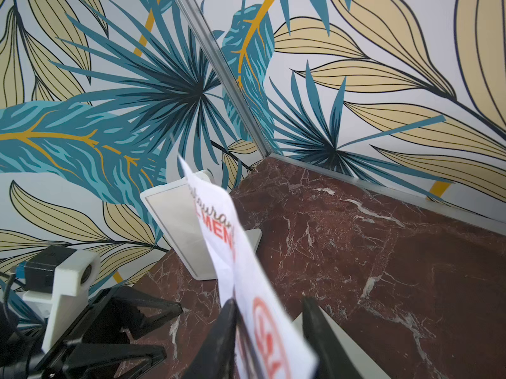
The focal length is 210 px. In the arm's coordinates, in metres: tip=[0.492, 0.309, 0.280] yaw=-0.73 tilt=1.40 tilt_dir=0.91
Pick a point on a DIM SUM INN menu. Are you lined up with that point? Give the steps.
DIM SUM INN menu: at (274, 354)
Spot straight below the gripper: (269, 308)
Error right in the picture: about 0.007 m
Error up in the picture: about -0.020 m
Picture right, in the arm's axes = (cos(yaw), sin(yaw)) = (cos(-0.73), sin(-0.73)) = (0.745, -0.667)
Picture up, in the arm's axes = (-sin(yaw), cos(yaw)) = (0.667, 0.745)
Move = error right * picture right + error up * picture up = 0.007 * (0.745, -0.667) + (-0.020) * (0.667, 0.745) = (-0.008, -0.020) m
Target = tip + move = (0.492, 0.309) + (-0.008, -0.020) = (0.484, 0.289) m
Distance to move = sqrt((-0.008)^2 + (-0.020)^2) = 0.022 m
Lined up (within 0.02 m)? 0.022 >= 0.02, so no
